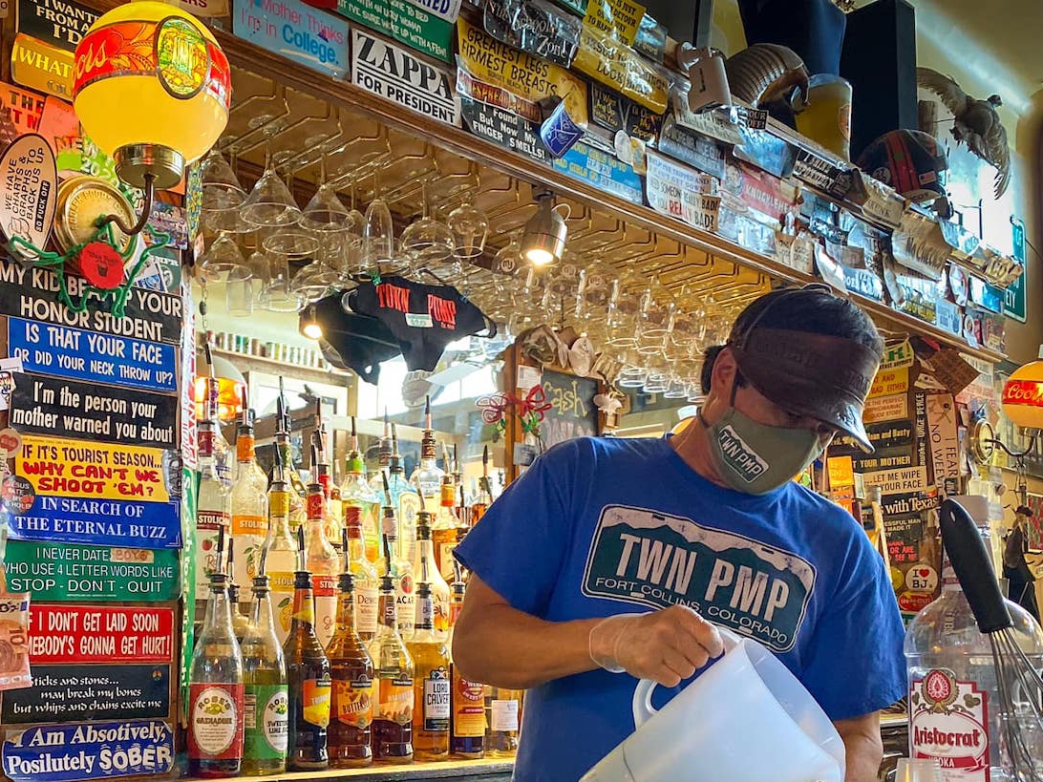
Work out which of the liquor bottle at x=964, y=705 and the green cloth face mask at x=759, y=451 is closer to the camera.
=> the liquor bottle
Camera-to-man wearing face mask at x=686, y=562 range in meters? No need to be exact.
=> 1.8m
Estimate the camera's range to the white plastic pitcher. Use meters. No need to be exact.
=> 1.4m
